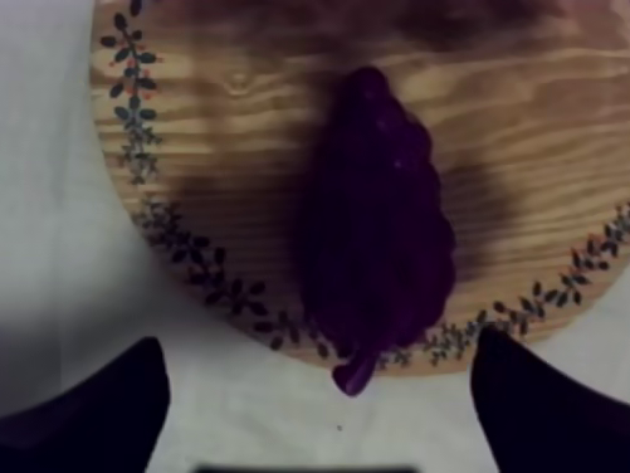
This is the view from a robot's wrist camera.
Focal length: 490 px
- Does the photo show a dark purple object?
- Yes, a dark purple object is visible in the photo.
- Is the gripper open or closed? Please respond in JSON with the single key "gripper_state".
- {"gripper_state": "open"}
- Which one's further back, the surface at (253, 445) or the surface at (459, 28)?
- The surface at (253, 445)
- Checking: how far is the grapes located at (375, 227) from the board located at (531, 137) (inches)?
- 3.8 inches
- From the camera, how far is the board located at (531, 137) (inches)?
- 8.3 inches
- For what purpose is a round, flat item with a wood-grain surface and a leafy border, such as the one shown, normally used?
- Serving or holding food
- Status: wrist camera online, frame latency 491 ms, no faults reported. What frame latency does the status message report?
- 491 ms
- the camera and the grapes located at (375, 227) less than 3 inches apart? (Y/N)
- N
